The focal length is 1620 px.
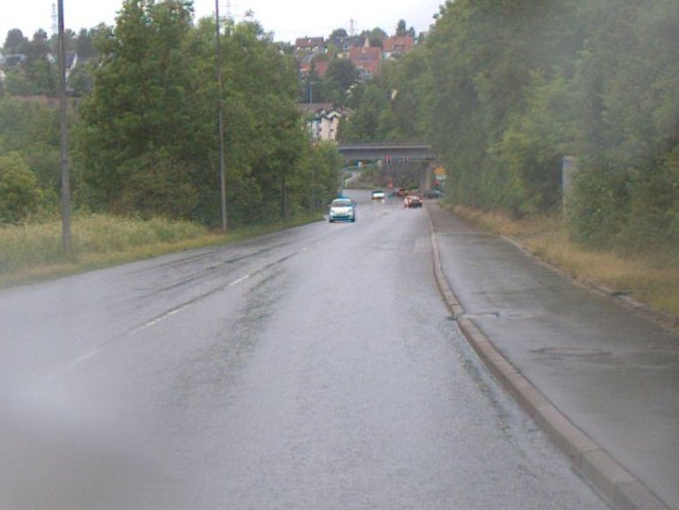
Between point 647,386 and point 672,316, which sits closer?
point 647,386

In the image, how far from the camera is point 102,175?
6749cm

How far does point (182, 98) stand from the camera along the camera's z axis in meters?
66.8

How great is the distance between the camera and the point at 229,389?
13.3 metres

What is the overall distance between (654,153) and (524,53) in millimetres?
35074

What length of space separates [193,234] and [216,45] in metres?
18.7

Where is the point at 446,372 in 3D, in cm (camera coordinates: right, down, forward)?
(94, 99, 1449)

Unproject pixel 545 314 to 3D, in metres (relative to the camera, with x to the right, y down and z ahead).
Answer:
(2.56, 0.70, 20.56)

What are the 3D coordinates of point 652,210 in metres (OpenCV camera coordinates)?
(5.00, -0.69, 26.45)

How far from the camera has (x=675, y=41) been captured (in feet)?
77.4

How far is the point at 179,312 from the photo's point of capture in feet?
72.1

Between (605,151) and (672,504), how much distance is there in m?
26.3

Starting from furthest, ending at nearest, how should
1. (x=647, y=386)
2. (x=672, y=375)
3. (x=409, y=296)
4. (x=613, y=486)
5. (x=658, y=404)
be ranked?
(x=409, y=296) > (x=672, y=375) > (x=647, y=386) > (x=658, y=404) > (x=613, y=486)

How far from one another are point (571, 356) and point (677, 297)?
5.92m

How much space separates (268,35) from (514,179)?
2197 centimetres

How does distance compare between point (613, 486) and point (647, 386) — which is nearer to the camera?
point (613, 486)

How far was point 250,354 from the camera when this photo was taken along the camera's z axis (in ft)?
51.8

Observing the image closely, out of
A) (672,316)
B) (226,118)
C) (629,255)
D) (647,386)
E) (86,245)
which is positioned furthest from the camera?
(226,118)

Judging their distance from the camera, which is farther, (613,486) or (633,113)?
(633,113)

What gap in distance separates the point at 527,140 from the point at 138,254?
15.4 metres

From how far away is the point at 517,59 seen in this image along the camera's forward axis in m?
59.6

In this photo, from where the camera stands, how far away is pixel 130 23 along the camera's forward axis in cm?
6658

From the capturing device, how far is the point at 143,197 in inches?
2608
